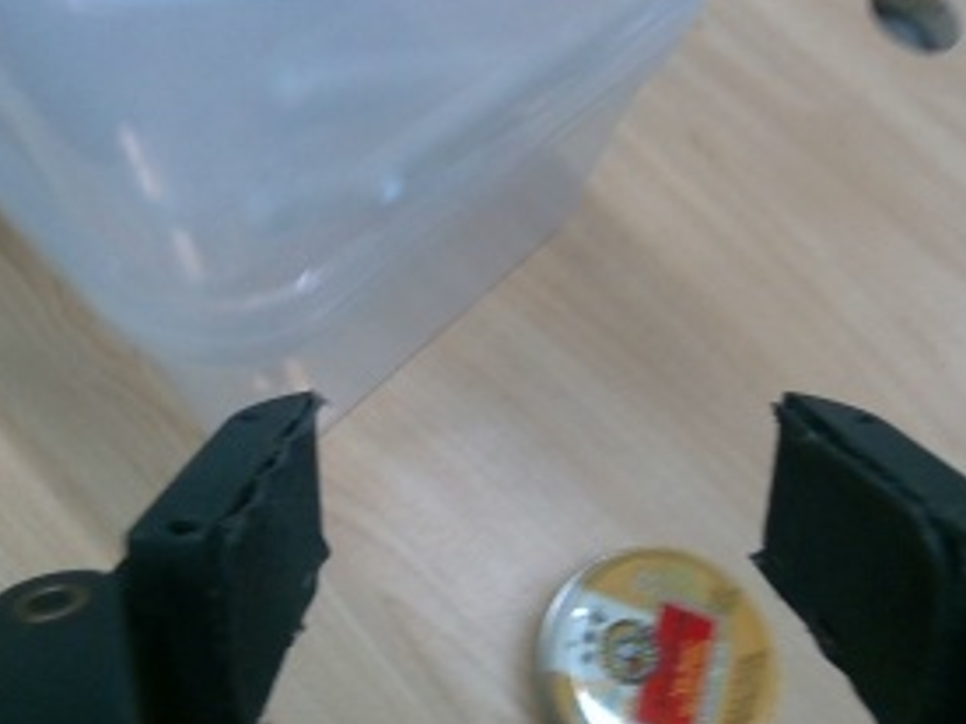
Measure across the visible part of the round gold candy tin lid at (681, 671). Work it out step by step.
True size ~ 7.0 cm
Opposite edges: (540, 671), (775, 671)
Size in pixels = 775 - 540 = 235 px
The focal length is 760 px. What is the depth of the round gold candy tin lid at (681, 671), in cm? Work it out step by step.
Depth = focal length * true size / size in pixels = 760 * 7.0 / 235 = 22.6 cm
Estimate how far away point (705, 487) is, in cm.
26.6
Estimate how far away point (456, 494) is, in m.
0.251
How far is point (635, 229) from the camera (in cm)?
30.0
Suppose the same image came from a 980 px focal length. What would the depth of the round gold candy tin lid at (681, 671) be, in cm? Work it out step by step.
Depth = focal length * true size / size in pixels = 980 * 7.0 / 235 = 29.2 cm
